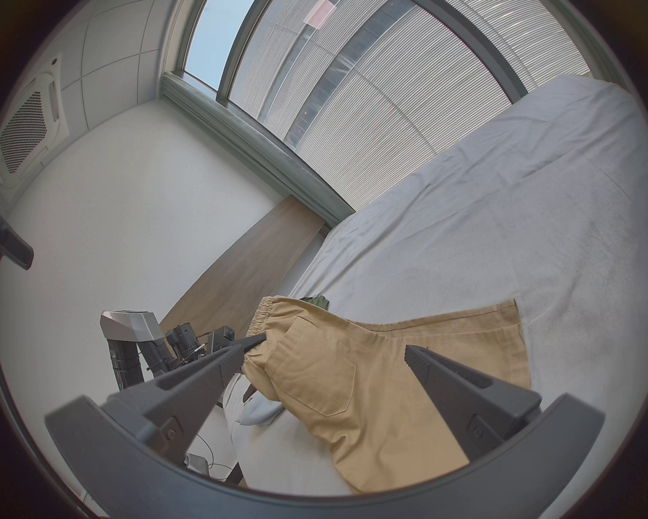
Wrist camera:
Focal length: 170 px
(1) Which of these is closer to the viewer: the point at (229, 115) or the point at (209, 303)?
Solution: the point at (209, 303)
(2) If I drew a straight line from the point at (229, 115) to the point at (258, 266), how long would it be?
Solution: Best guess: 1262 millimeters.
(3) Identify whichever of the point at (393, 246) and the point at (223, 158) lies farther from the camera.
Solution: It's the point at (223, 158).
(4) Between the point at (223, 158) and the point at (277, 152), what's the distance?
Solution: About 543 millimeters apart.
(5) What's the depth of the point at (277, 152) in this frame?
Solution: I'd say 1177 millimeters.
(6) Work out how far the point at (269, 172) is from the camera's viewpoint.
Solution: That's 1322 millimeters.
